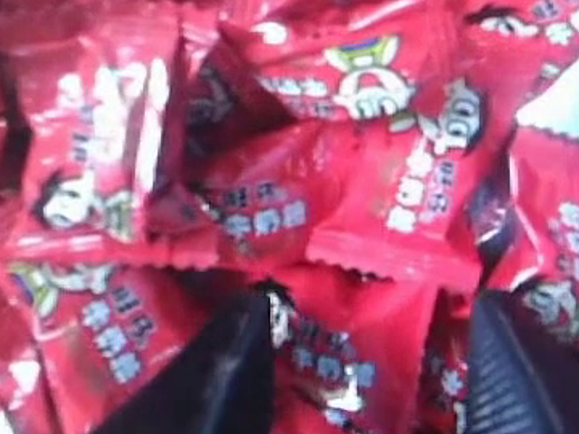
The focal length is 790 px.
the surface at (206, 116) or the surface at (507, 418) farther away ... surface at (206, 116)
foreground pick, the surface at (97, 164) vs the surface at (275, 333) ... surface at (97, 164)
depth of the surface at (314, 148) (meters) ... 0.127
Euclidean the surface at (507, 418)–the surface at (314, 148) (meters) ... 0.052
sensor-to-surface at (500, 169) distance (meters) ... 0.128
